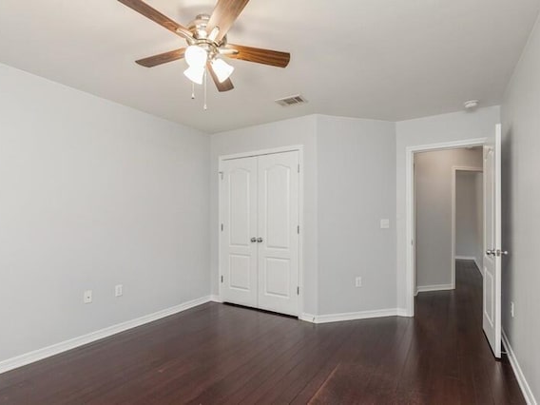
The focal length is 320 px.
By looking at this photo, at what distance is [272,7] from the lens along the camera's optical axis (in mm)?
1797

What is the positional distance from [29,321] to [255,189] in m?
2.65

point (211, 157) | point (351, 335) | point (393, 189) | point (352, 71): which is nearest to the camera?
point (352, 71)

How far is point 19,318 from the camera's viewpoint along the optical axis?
263cm

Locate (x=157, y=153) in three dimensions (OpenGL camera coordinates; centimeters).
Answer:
(-137, 59, -387)

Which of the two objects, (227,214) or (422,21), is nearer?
(422,21)

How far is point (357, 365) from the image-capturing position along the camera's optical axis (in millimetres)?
2596

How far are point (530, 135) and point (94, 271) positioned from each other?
3884mm

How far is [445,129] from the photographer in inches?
144

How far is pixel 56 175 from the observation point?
291 centimetres

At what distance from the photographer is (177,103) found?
3381 millimetres

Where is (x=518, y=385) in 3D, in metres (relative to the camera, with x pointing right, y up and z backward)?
(1.81, -1.33, -2.28)

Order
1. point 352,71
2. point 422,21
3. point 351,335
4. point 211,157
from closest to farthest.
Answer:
point 422,21 < point 352,71 < point 351,335 < point 211,157

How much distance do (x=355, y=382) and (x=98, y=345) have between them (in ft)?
7.80

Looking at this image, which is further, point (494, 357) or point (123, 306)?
point (123, 306)

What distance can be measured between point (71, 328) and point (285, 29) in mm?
3154

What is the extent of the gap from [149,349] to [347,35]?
3079 mm

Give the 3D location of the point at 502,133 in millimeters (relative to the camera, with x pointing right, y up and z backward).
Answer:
(2374, 703, -3192)

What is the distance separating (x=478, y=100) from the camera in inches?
125

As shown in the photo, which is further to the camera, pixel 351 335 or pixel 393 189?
pixel 393 189

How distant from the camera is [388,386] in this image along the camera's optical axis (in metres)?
2.29

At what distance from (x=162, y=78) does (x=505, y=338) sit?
3910 mm

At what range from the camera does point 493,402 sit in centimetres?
209
